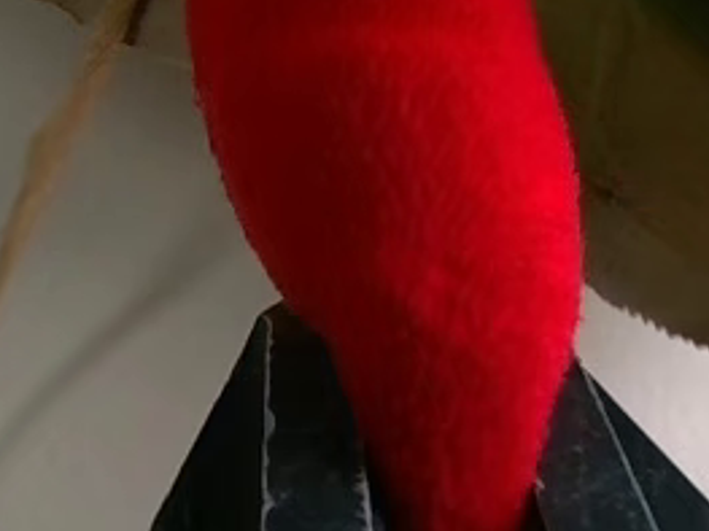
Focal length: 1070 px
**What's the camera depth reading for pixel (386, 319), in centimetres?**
6.6 cm

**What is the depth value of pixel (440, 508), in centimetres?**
6.3 cm

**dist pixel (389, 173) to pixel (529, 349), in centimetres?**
1.4 cm

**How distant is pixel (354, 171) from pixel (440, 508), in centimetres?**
2.3 cm

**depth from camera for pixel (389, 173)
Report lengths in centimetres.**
7.0 cm

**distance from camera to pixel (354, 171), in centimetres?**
7.1 cm

